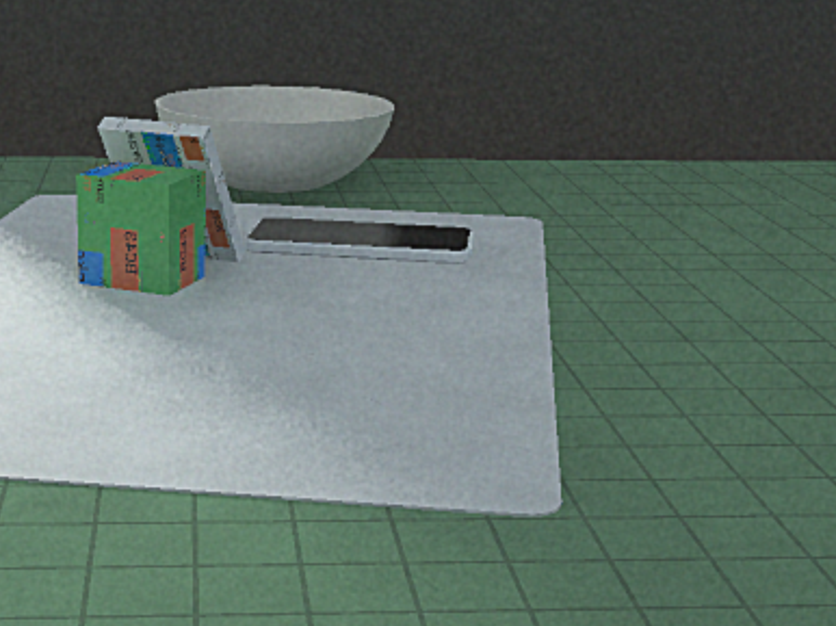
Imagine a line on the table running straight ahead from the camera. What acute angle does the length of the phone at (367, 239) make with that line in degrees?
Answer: 86
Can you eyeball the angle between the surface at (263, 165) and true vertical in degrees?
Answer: 39
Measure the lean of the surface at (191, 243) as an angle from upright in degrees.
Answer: 0
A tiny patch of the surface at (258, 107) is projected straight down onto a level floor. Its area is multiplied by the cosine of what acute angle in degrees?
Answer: 68
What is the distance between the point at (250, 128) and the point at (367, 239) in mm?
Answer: 157
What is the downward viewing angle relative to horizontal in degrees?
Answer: 16
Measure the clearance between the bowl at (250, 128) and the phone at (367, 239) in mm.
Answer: 79
